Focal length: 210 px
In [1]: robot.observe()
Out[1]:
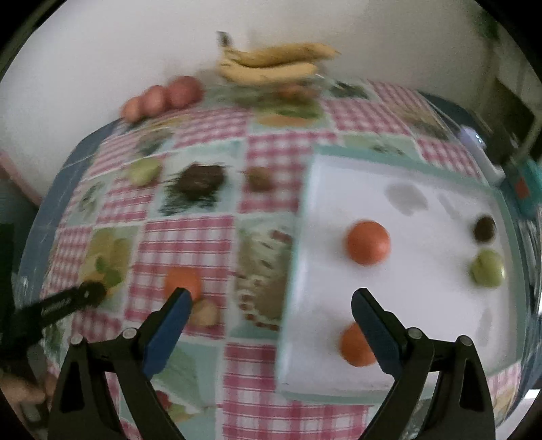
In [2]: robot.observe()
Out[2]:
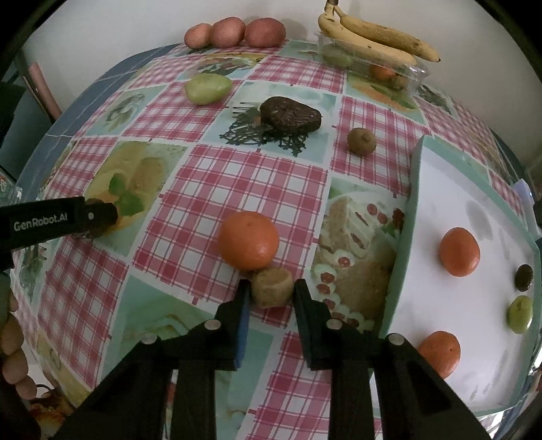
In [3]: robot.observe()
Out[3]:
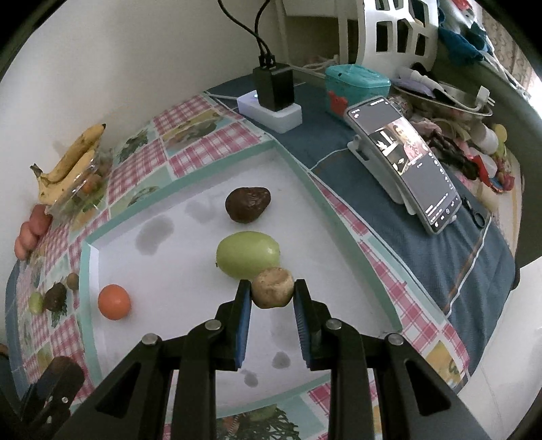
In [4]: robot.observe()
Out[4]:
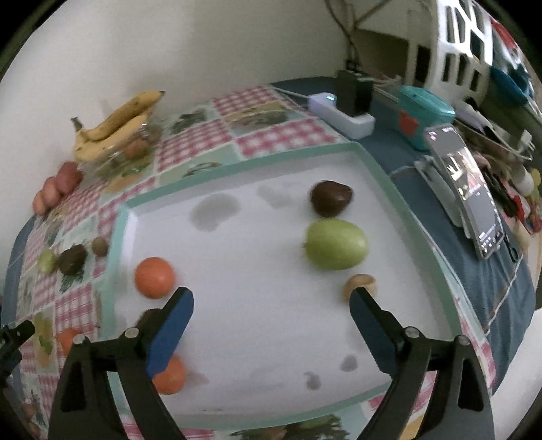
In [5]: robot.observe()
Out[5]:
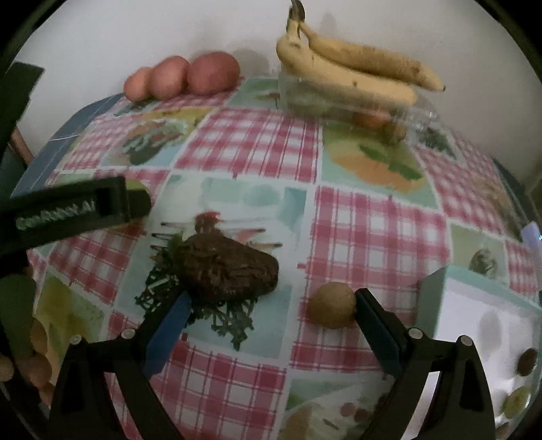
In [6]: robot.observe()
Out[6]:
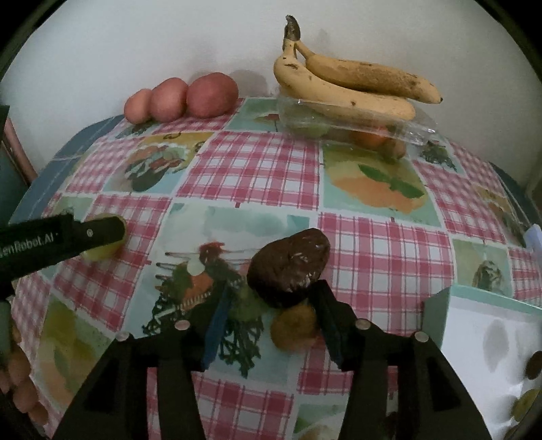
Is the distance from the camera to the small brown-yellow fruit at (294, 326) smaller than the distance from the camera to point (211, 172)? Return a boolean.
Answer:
True
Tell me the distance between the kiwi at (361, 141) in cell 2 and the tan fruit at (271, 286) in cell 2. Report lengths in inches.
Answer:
5.5 in
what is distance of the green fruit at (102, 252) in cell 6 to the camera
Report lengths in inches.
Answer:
4.6 in
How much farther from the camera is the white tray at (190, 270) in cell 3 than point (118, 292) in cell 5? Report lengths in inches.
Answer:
3.1 in
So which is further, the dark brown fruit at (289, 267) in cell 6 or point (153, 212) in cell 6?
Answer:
Point (153, 212) in cell 6
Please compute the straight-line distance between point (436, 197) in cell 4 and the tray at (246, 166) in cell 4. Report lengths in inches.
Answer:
9.4 in
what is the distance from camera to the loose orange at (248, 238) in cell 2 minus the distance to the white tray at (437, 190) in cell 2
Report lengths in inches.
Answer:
-1.6 in
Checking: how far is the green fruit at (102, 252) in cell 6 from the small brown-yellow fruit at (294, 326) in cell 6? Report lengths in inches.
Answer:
5.6 in
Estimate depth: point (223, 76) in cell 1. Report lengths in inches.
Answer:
10.6 in
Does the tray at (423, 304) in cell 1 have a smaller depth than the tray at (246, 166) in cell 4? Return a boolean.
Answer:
True
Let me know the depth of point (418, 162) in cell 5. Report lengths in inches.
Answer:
7.0 in
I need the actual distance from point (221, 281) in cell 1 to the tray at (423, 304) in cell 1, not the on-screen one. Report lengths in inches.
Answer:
7.6 in
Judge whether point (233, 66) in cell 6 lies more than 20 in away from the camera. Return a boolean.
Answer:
False
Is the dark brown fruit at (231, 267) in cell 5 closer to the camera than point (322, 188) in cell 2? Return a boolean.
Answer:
True
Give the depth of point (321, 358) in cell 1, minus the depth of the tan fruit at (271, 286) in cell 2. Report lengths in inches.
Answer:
1.3 in
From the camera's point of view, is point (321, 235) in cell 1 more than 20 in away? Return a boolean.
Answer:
False
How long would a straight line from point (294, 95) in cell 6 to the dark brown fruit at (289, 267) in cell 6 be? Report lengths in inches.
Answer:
6.5 in
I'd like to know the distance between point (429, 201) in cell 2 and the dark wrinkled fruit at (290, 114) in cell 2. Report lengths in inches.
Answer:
5.9 in
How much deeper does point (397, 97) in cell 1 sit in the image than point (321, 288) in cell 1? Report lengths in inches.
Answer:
5.6 in
